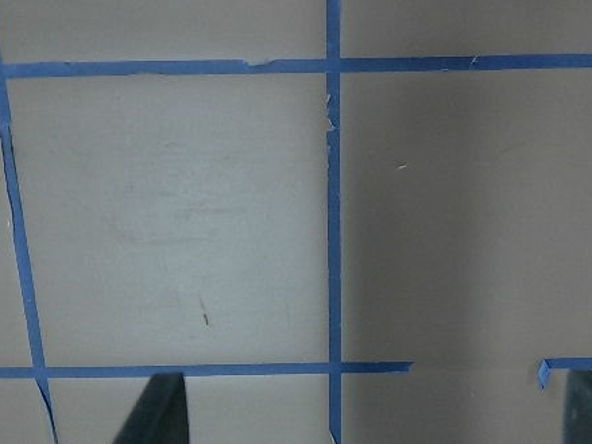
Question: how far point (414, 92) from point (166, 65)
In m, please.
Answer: 0.176

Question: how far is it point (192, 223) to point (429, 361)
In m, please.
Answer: 0.217

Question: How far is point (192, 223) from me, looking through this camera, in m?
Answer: 0.477

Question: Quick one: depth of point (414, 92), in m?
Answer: 0.448

